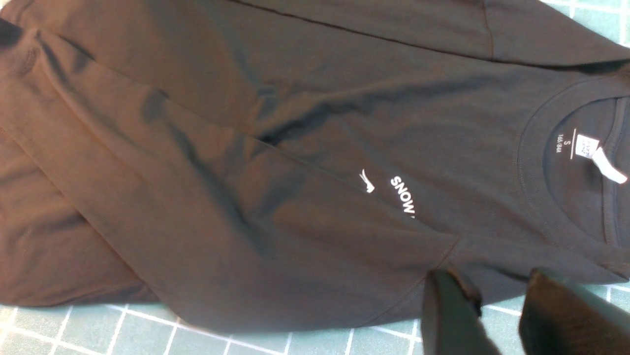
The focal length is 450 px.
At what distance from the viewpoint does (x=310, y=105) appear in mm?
410

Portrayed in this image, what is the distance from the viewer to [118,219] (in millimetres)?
416

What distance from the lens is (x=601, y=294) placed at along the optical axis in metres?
0.342

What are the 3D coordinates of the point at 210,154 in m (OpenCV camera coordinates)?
(-0.104, -0.029, 0.413)

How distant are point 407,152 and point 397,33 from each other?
0.405ft

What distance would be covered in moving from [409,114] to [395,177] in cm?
6.2

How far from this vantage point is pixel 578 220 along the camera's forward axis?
35.7cm

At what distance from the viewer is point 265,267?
0.374 m

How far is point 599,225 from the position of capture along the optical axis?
0.354 metres

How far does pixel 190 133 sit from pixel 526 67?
0.315 meters

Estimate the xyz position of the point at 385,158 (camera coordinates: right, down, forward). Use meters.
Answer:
(0.054, -0.024, 0.394)

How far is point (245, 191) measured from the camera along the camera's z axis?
1.308ft

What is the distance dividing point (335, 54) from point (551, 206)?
0.235 metres

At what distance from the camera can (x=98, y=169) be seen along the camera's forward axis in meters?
0.435

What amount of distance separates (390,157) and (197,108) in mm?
191

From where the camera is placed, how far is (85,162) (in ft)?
1.441

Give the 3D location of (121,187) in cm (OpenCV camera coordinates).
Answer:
(-19.2, 0.2, 42.6)

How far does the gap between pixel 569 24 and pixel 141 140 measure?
41.6 cm
